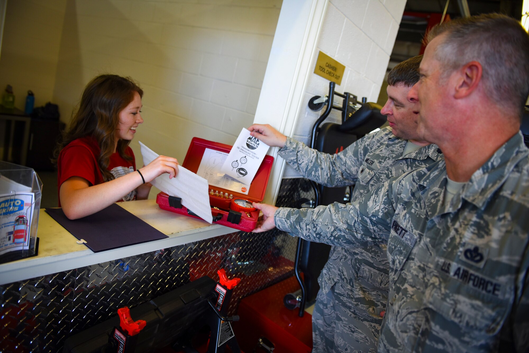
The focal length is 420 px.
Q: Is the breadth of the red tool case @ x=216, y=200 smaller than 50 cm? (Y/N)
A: Y
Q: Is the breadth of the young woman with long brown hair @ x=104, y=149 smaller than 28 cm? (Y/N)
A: N
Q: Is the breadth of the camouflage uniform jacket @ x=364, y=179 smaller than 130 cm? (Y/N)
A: Y
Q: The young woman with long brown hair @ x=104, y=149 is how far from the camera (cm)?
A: 165.1 cm
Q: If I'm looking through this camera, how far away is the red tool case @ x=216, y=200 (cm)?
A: 155.3 cm
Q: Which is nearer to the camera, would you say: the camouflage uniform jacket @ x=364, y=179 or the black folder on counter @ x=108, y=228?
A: The black folder on counter
